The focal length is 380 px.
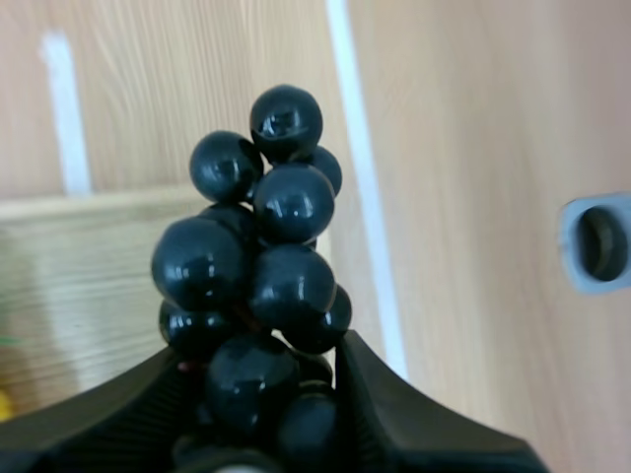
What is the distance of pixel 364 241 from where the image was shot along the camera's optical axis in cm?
24.1

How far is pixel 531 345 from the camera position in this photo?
26.3 cm

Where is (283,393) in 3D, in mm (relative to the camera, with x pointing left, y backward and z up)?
(8, -90, -36)

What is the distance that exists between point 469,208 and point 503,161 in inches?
1.72

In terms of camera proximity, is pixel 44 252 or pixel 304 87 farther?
pixel 304 87

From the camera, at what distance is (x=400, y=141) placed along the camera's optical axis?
0.822 feet

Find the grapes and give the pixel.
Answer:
(258, 267)

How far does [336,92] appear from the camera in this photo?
0.243 meters

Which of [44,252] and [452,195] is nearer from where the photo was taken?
[44,252]

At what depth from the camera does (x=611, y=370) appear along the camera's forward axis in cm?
27.6

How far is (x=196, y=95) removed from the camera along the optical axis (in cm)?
22.5

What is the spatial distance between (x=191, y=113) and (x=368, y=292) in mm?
151

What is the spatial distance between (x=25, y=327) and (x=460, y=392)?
0.256 meters

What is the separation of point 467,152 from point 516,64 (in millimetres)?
78

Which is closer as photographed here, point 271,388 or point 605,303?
point 271,388

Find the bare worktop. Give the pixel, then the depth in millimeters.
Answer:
(473, 129), 262 millimeters

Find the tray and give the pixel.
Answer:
(90, 286)

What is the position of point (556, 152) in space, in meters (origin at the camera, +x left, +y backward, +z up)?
(-0.174, -0.275, 0.064)

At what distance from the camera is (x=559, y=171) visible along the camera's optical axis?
0.275m

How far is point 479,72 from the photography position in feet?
0.872
